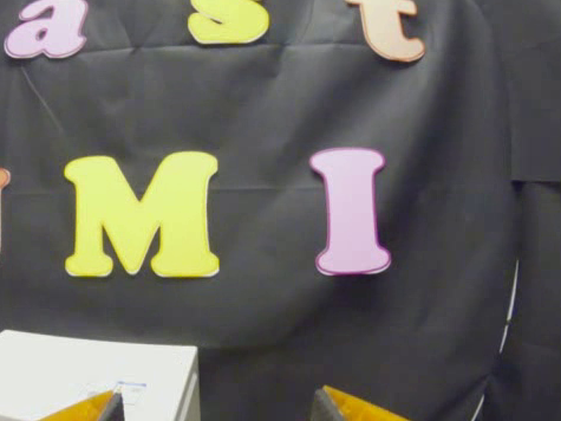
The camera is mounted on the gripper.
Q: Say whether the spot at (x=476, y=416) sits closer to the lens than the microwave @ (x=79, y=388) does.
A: No.
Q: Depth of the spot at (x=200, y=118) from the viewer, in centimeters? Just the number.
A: 83.4
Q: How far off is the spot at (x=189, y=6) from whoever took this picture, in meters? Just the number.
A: 0.819
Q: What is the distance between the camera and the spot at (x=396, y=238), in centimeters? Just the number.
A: 86.2
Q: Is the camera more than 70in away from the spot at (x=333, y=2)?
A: No.
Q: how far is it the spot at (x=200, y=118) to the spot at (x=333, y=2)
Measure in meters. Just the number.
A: 0.514
